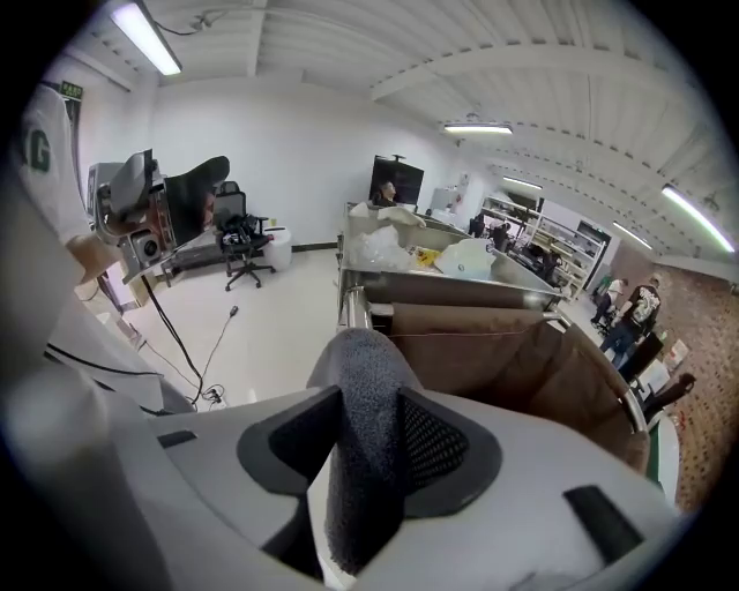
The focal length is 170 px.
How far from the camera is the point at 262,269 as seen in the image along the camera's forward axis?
2243mm

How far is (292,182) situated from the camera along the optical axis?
2.245m

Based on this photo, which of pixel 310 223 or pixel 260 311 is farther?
pixel 310 223

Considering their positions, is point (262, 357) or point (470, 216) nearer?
point (262, 357)

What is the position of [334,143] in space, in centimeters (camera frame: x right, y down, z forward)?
(-57.5, -239.9, 219.1)

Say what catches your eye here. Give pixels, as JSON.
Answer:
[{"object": "cloth", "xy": [360, 358]}]

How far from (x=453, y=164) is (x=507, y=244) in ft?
7.839

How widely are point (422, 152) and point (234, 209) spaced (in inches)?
139.45

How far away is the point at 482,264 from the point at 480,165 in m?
5.538

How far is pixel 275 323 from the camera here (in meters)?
1.593

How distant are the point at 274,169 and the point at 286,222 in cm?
83.9

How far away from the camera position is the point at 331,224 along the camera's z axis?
2919mm

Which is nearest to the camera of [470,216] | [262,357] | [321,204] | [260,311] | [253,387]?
[253,387]

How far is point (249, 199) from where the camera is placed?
206.0 centimetres

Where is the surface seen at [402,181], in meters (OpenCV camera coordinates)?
(0.547, -1.975, 2.667)

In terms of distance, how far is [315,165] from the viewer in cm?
226.3

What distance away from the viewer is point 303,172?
2.235m

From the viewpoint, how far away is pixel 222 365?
1117 mm
